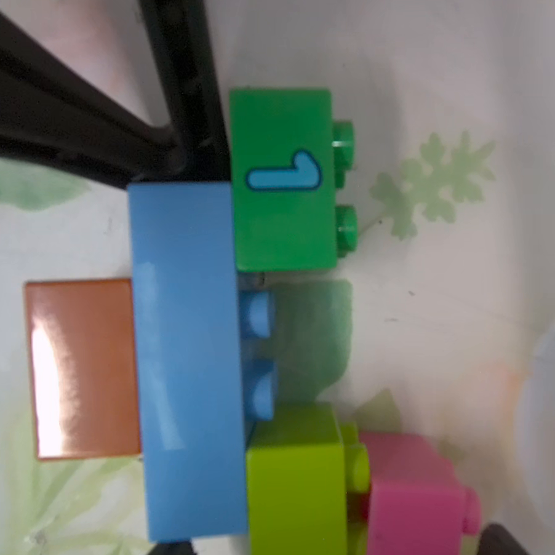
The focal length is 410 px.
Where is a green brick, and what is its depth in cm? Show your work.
Location: (306, 455)
Edges: (248, 510), (346, 506)
Size in pixels = sqrt((346 - 248)**2 + (510 - 506)**2) = 98 px
Actual size ~ 2.0 cm
Distance from the camera = focal length * actual size / size in pixels = 410 * 2.0 / 98 = 8.4 cm
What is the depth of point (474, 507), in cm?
9.0
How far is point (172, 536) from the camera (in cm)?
8.3
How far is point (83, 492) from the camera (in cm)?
11.1
